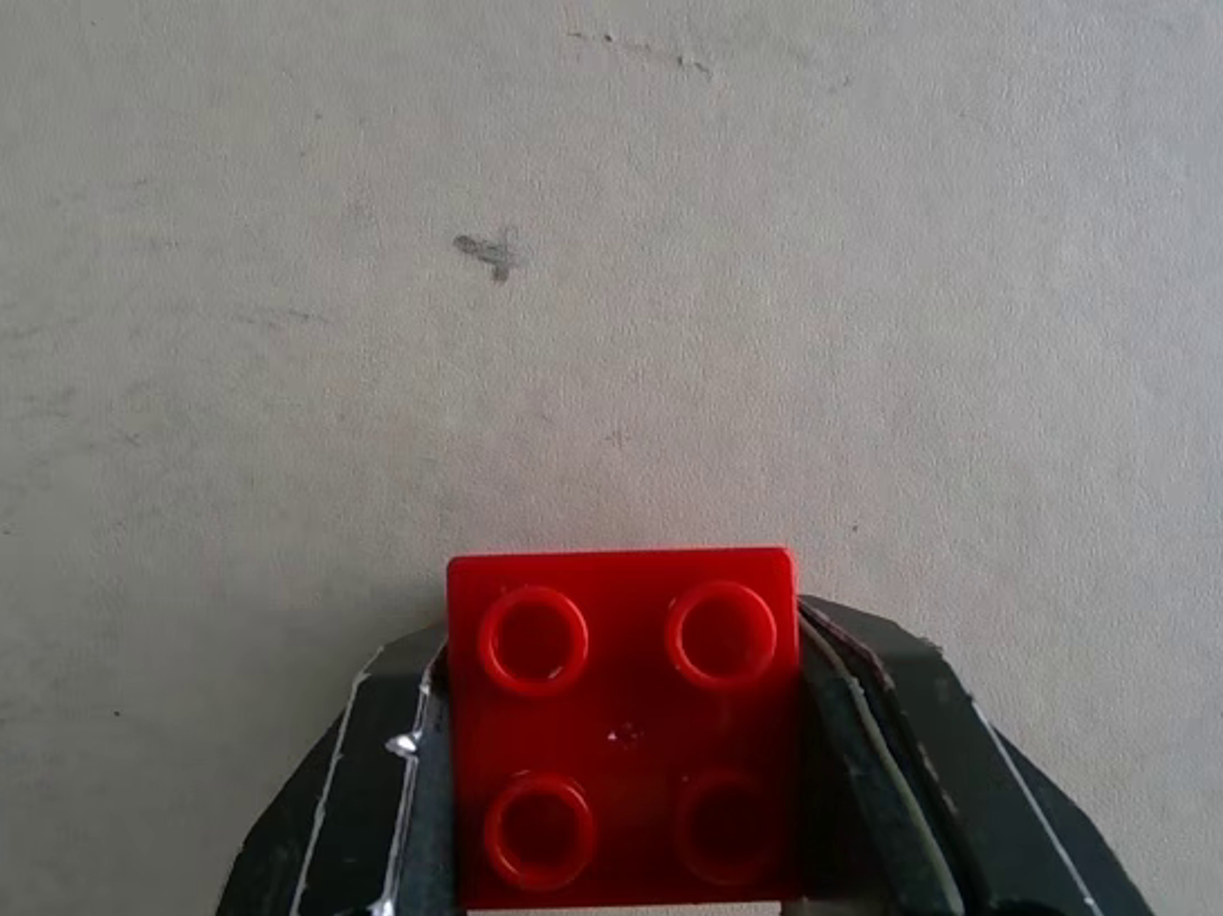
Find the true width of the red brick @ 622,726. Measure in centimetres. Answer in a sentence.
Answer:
The red brick @ 622,726 measures 3.0 centimetres across.
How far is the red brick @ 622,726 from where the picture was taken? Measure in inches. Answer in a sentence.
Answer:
The estimated depth of the red brick @ 622,726 from the camera is 3.1 inches.
